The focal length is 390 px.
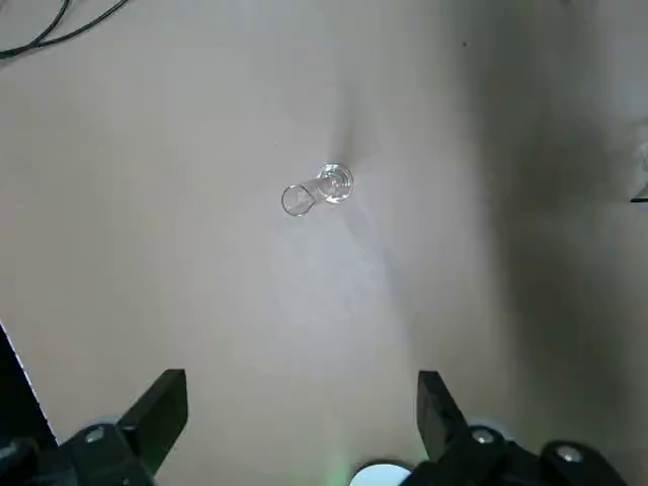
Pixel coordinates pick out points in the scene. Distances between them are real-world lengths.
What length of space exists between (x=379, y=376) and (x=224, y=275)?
0.32 metres

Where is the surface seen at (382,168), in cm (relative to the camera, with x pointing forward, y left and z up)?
(59.4, -8.5, 12.1)

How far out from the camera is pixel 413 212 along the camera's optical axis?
0.60 meters

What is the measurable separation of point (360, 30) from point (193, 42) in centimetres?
25.5

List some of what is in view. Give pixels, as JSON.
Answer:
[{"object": "graduated cylinder", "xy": [316, 191]}]

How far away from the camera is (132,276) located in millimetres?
708

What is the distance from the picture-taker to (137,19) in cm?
60.1

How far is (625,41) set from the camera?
1.664 feet

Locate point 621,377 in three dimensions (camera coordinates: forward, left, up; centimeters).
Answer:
(60.6, -46.0, -20.0)

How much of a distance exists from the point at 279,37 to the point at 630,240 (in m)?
0.59

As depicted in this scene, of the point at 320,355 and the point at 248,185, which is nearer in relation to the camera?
the point at 248,185

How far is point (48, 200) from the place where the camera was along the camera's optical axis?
2.294 feet

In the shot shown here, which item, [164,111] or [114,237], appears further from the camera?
[114,237]

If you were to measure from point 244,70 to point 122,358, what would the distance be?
22.72 inches

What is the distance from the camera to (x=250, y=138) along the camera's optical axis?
61.6 centimetres

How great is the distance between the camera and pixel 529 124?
1.795 feet

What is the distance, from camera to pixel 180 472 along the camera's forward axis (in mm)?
796
